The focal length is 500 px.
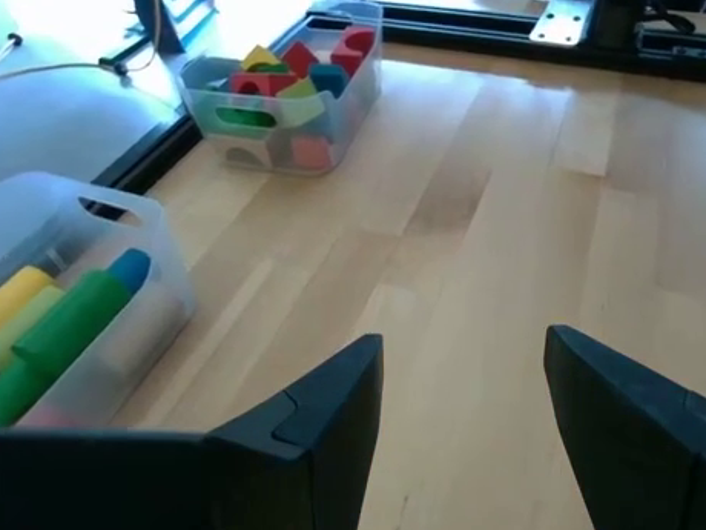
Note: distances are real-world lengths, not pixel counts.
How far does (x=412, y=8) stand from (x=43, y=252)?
0.51 m

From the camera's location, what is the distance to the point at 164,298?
0.34 meters

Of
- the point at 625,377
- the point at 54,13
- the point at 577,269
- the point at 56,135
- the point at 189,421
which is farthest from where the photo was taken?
the point at 54,13

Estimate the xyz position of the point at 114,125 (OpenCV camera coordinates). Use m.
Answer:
(-1.044, -0.616, 2.293)

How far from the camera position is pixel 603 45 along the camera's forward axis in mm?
518

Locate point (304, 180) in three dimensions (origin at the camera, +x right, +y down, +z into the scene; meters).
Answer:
(-0.042, -0.076, 0.455)

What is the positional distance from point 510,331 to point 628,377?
25.6cm

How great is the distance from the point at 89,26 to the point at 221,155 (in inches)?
126.82

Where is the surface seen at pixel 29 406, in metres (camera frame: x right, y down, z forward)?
(-0.186, 0.082, 0.306)

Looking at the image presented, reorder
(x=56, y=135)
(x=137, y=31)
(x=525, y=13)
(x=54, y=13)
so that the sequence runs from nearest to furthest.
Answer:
(x=525, y=13)
(x=56, y=135)
(x=137, y=31)
(x=54, y=13)

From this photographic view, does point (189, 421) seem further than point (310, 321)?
No

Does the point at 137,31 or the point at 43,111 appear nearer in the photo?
the point at 43,111

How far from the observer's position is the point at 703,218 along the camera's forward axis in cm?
36.2

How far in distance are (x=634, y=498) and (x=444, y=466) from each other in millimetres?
219

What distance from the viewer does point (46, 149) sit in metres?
2.21

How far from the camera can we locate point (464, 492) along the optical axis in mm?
261

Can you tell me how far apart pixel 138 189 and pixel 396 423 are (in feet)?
1.04

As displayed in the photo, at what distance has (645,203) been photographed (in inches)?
15.03

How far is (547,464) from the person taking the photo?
0.863 feet

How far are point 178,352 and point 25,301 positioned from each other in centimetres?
10.7

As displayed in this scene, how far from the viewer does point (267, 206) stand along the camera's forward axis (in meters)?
0.44

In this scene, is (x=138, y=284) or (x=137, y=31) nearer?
(x=138, y=284)

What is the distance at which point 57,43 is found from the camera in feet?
9.66
